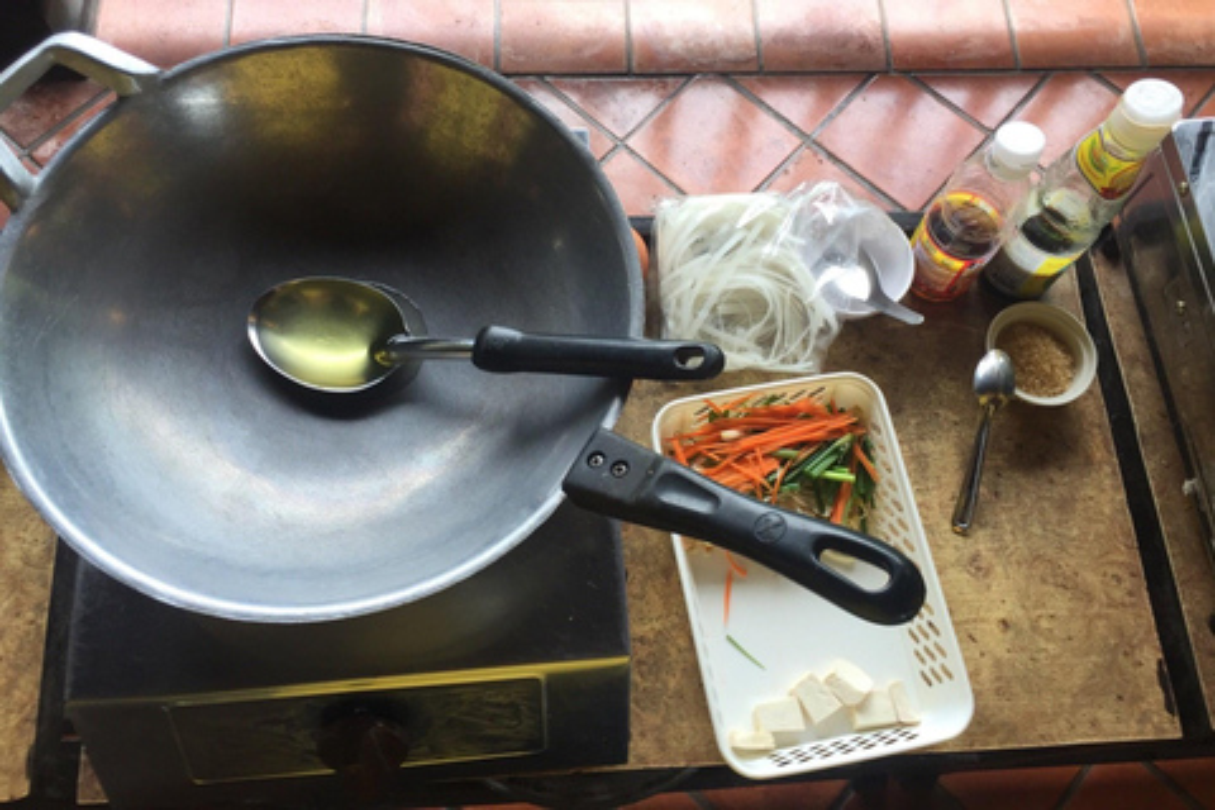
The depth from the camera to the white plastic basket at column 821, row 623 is 1045 mm.
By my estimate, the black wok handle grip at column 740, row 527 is 793 mm from the camera.
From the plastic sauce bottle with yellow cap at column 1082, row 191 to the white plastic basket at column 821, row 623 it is 354 mm.
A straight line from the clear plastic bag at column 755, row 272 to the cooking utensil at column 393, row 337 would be 298 mm long.
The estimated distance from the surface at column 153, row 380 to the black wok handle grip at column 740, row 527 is 364 mm.
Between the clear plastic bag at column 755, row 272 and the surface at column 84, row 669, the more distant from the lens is the clear plastic bag at column 755, row 272.
